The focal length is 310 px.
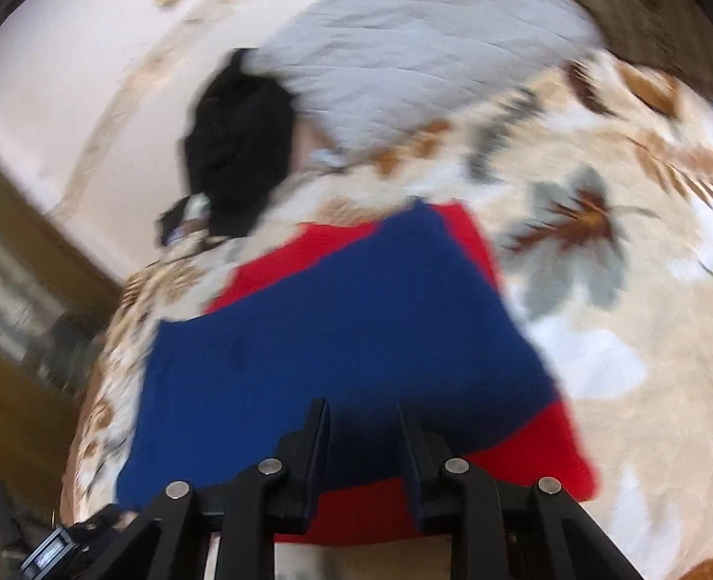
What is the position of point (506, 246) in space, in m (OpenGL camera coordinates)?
(0.108, 0.033, -0.205)

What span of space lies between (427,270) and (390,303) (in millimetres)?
32

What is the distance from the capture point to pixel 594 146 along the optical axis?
0.205 meters

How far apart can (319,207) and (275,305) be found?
0.206 metres

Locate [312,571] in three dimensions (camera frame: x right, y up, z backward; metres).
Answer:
(-0.025, -0.150, -0.115)

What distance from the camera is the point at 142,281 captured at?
690 millimetres

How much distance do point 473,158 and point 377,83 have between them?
185 millimetres

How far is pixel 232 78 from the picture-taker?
580 millimetres

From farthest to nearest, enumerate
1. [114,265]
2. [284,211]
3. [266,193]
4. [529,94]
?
[114,265] > [266,193] > [284,211] > [529,94]

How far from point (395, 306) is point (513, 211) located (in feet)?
0.438

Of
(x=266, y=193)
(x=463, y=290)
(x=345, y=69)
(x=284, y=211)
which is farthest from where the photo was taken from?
(x=266, y=193)

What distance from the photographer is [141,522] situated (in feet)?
0.143

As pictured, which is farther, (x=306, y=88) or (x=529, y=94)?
(x=306, y=88)

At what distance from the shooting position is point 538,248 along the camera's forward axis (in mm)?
188

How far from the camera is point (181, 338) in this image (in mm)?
300

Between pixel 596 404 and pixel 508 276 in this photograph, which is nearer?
pixel 596 404

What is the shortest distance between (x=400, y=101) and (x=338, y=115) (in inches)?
3.40

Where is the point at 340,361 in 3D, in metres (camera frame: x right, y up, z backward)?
(-0.009, -0.042, -0.177)

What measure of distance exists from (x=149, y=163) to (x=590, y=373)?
118.9 centimetres

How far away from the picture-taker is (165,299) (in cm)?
53.7

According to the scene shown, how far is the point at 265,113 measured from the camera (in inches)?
19.98

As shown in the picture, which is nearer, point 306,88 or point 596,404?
point 596,404

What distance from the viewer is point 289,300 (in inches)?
9.75
